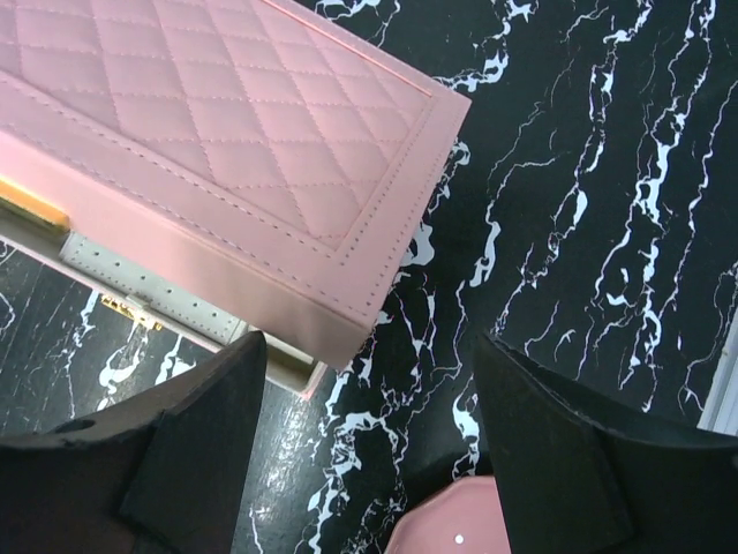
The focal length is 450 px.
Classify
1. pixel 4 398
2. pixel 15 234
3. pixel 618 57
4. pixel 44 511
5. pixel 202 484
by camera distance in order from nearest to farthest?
pixel 44 511 < pixel 202 484 < pixel 15 234 < pixel 4 398 < pixel 618 57

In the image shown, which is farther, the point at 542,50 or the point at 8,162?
the point at 542,50

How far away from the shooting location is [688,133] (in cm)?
35.7

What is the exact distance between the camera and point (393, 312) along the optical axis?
1.121 ft

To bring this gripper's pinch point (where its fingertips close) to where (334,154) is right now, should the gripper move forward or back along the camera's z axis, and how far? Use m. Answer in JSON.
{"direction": "forward", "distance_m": 0.023}

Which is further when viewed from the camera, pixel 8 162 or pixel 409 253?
pixel 409 253

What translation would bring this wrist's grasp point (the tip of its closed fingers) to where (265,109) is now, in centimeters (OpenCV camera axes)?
(-3.9, -8.5, 2.3)

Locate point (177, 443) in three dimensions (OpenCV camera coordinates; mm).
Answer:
(-35, 29, 81)

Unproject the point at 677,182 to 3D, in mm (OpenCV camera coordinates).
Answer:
(242, -79, 356)

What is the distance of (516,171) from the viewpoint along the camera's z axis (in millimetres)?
348

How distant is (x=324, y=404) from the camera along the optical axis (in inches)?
13.29

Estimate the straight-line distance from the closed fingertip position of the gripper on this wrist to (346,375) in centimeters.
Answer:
19.7

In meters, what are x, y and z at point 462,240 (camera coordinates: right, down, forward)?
(0.068, -0.031, 0.345)

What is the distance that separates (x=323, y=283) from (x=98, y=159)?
0.242 feet

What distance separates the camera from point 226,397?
0.107 m

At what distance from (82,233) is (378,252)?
0.304 ft

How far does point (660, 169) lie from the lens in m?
0.355

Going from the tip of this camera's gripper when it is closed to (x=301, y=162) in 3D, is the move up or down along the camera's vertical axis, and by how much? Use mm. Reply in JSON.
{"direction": "up", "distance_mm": 62}

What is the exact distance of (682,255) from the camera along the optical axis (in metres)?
0.356

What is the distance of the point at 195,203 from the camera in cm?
13.3

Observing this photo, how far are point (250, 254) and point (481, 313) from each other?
24.7cm

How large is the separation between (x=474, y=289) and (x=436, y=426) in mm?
108

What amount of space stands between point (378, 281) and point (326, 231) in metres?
0.024

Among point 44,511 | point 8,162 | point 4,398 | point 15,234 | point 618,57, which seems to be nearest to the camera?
point 44,511

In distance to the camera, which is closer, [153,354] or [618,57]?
[153,354]

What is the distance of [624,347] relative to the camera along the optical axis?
35.2 cm

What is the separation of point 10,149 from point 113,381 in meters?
0.248
